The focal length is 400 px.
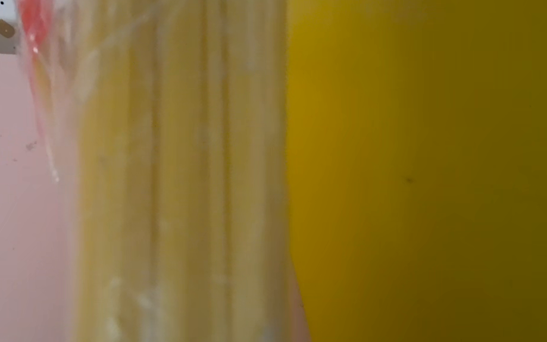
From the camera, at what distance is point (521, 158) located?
8.5 centimetres

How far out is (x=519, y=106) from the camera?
85mm

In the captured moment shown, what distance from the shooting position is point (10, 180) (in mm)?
149

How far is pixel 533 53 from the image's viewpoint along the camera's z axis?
0.274 ft

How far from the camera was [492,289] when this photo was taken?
0.089 m

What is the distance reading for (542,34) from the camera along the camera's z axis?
3.23 inches

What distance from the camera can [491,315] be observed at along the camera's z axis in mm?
89

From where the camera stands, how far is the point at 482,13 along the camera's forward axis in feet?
0.305

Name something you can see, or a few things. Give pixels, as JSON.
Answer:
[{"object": "yellow side panel", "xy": [465, 143]}]
